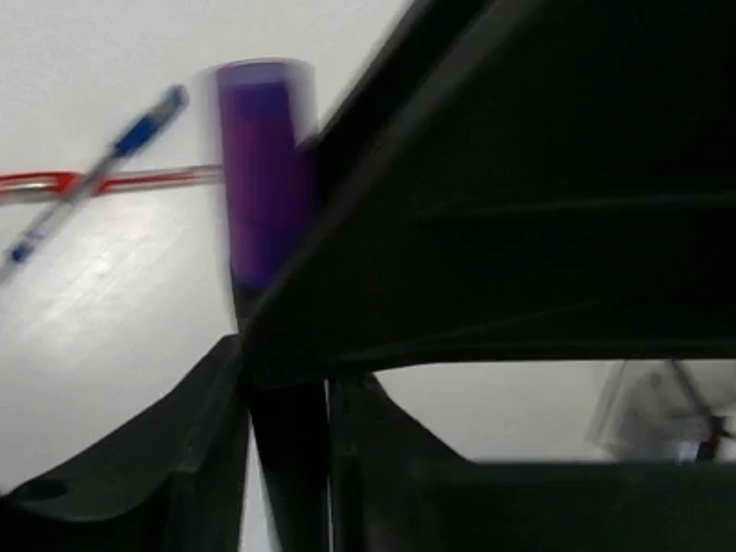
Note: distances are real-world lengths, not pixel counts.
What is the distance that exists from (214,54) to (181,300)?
15.9cm

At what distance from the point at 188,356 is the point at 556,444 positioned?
0.274 metres

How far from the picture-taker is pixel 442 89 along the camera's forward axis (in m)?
0.099

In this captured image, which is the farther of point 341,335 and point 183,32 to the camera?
point 183,32

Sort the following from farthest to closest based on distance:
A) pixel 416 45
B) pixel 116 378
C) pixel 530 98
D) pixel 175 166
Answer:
1. pixel 175 166
2. pixel 116 378
3. pixel 416 45
4. pixel 530 98

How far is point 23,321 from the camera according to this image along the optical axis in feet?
1.091

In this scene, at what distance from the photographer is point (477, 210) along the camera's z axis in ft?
0.335

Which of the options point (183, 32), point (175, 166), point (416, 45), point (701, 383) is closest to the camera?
point (416, 45)

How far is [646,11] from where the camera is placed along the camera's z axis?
0.089m

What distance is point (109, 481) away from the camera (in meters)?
0.076

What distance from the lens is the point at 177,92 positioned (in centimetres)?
40.8

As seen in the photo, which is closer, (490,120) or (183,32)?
(490,120)

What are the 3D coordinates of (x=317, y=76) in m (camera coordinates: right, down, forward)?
(-0.034, -0.133, 0.479)

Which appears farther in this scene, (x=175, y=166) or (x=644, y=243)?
(x=175, y=166)

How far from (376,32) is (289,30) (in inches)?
2.98

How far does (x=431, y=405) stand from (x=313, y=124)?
19.5 cm

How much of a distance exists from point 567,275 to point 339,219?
34 mm

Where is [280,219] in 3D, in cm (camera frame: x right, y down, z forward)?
(-1.4, -0.9, 11.6)

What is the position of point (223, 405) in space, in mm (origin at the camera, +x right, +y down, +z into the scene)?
(-23, 20, 113)

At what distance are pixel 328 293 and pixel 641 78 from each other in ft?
0.167

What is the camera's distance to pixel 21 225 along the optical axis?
0.343 meters

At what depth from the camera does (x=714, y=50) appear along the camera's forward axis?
0.295 feet

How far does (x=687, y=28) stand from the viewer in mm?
89
